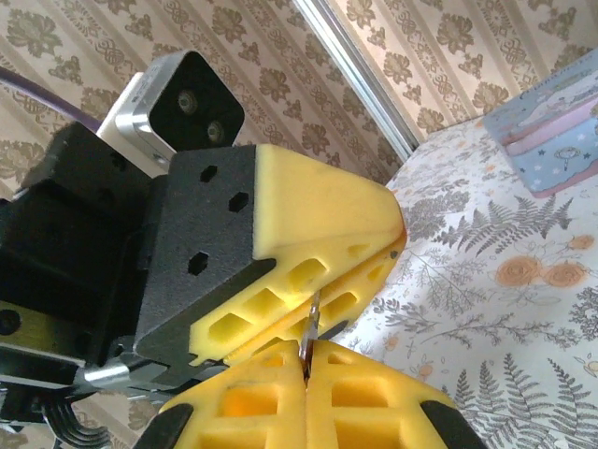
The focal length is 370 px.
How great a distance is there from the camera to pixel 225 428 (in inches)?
2.30

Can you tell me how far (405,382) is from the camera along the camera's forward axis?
0.230 ft

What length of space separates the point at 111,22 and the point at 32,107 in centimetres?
18.8

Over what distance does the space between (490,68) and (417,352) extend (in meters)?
0.53

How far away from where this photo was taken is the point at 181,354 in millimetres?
86

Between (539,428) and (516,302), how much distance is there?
112 mm

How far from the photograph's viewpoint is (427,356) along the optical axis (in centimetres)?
33.7

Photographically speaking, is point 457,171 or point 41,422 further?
point 457,171

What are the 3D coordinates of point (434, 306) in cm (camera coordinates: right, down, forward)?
(13.9, 8.6, 38.3)

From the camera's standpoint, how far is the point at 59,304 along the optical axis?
94 mm

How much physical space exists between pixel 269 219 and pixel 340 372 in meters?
0.04

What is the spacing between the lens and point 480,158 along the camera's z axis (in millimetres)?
563

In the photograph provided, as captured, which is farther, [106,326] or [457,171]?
[457,171]

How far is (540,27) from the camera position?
537 millimetres

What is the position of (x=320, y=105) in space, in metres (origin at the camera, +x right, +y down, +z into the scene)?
(0.041, -0.251, 0.772)

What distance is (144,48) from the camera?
61.3 cm

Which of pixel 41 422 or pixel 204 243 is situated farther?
pixel 41 422
